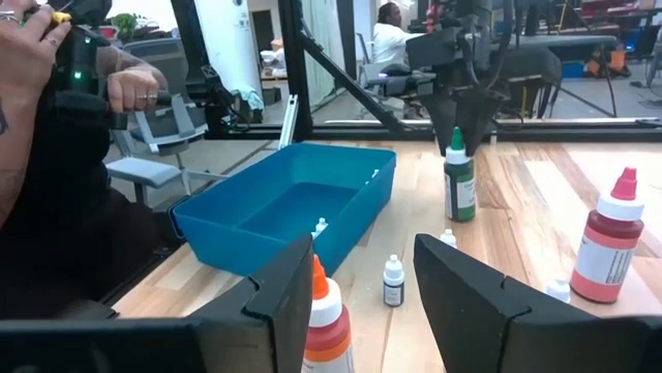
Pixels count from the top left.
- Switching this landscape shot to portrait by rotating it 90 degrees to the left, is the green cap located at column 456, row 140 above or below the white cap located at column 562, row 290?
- Below.
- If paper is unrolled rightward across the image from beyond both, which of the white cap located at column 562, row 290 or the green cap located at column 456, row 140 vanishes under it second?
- The white cap.
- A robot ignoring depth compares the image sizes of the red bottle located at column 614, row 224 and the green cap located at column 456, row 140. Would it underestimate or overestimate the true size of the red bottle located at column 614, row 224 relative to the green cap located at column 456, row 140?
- Overestimate.
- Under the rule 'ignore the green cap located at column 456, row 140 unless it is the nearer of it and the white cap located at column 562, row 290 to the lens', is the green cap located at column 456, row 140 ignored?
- Yes.
